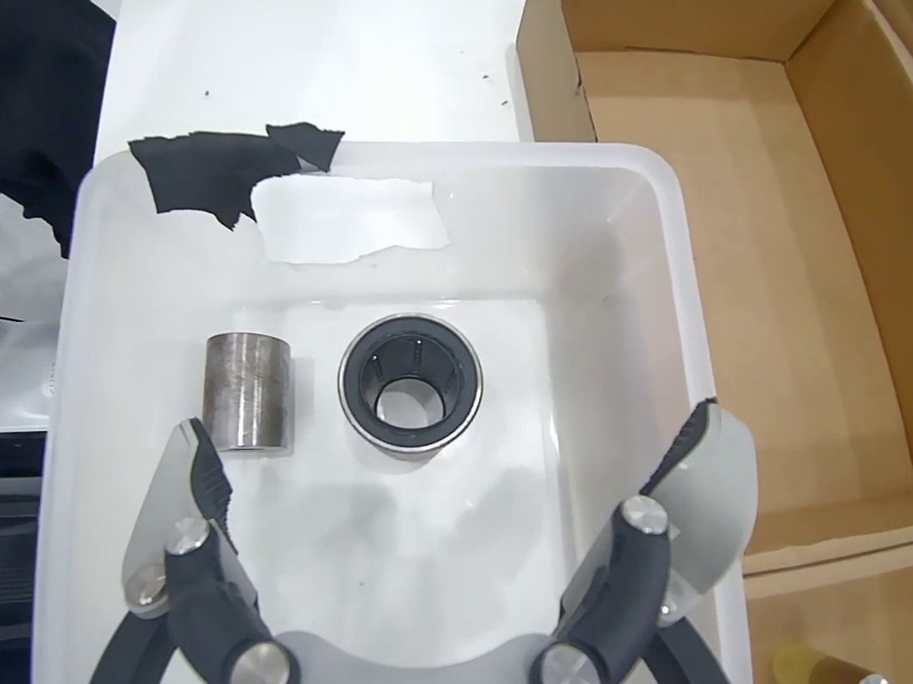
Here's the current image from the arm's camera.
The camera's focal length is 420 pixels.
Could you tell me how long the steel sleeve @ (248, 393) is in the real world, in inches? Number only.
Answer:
2.1
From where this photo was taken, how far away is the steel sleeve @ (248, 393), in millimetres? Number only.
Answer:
178
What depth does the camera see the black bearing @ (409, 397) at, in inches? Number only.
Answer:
8.5
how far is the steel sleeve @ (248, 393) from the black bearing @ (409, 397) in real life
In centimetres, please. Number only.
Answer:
7.7
